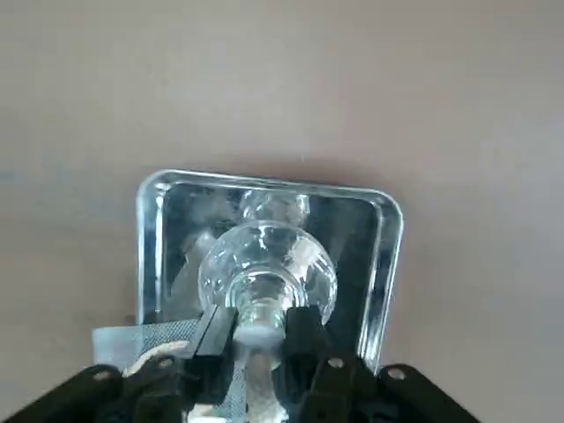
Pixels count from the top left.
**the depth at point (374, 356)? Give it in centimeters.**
Maybe 30.4 centimeters.

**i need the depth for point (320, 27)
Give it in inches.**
Looks like 9.9 inches.

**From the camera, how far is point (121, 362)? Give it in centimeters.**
Looks like 27.8 centimeters.

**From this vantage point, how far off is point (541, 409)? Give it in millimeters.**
329 millimeters.

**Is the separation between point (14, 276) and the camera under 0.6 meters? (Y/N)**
Y

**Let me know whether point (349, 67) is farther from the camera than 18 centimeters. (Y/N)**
Y

